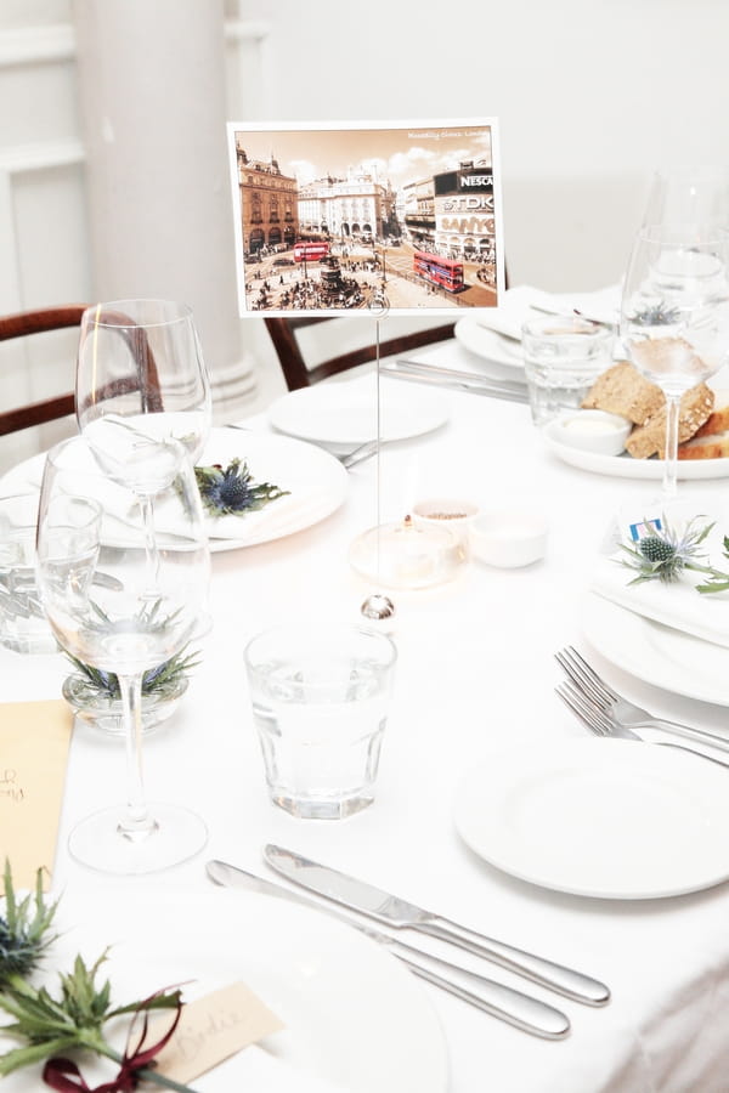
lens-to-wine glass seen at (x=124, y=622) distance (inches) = 34.8
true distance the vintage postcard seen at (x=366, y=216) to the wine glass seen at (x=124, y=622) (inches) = 15.8
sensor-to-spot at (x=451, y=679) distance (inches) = 41.5
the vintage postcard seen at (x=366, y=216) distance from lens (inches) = 46.8
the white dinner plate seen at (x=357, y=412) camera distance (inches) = 60.0
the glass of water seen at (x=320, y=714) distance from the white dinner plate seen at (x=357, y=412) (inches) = 25.2
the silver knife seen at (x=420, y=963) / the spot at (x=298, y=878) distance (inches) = 3.1
